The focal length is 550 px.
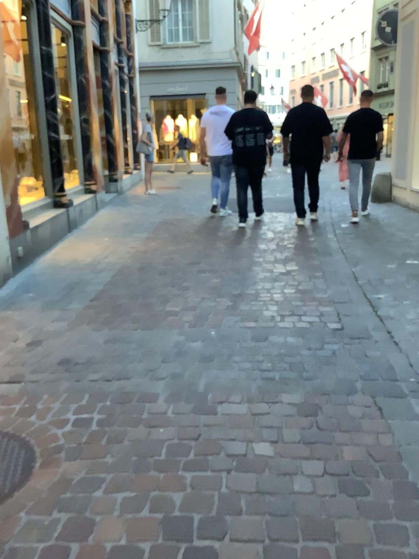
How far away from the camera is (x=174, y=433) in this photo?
2305 mm

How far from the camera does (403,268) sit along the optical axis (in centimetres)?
479

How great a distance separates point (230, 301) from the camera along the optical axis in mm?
4113

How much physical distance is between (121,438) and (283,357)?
1.15 metres

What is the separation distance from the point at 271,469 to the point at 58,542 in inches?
31.1

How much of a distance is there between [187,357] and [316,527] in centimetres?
150

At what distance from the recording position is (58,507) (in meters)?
1.87

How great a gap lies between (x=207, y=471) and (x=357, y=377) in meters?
1.11

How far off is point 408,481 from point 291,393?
775mm

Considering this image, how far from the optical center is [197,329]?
3.56 meters

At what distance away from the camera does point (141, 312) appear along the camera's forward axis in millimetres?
3951

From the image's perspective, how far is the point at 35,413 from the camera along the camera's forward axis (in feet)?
8.39

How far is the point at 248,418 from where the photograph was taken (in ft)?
7.93

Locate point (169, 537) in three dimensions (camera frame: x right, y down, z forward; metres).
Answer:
(-0.12, 0.81, 1.69)

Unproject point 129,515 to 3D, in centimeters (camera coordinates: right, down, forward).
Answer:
(-27, 78, 180)

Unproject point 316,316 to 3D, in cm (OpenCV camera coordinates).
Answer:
(73, 26, 372)

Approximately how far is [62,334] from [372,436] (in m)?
2.11

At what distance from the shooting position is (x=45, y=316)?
12.9ft
